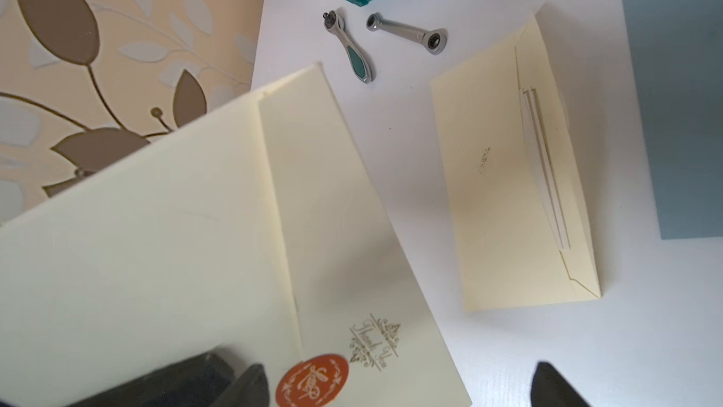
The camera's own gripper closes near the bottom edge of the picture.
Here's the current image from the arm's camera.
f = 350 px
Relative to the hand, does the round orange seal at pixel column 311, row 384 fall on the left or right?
Left
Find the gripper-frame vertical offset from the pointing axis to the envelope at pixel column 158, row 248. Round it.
0.02 meters up
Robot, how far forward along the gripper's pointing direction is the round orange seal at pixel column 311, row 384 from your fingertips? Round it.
0.04 meters
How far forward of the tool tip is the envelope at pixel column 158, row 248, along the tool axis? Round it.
0.03 meters
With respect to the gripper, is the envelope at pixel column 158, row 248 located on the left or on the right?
Left
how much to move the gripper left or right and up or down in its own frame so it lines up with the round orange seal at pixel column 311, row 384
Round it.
0.04 meters left, 0.06 meters down
